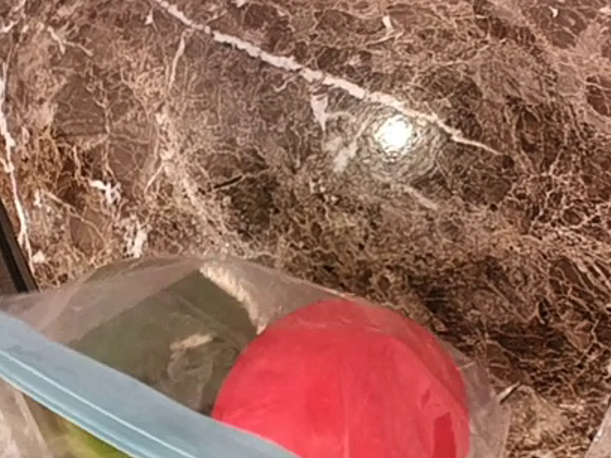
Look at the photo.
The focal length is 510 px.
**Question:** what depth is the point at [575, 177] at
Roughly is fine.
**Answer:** about 19cm

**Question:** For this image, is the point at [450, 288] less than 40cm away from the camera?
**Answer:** yes

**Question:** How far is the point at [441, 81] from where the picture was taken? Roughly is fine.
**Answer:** about 22cm

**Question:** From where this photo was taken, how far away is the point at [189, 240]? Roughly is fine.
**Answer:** about 26cm

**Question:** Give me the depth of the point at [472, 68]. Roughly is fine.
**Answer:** about 22cm

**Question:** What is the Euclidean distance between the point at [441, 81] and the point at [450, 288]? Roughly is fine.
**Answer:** about 9cm

